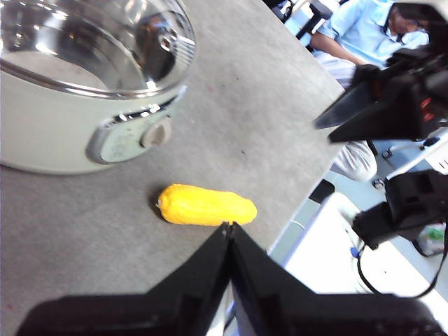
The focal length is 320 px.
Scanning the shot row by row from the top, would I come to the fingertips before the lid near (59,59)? no
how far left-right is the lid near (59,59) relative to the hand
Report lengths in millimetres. 211 millimetres to the left
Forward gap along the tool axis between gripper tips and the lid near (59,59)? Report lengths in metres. 0.306 metres
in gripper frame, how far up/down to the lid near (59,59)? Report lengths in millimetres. 59 millimetres up
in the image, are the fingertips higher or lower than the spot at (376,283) higher
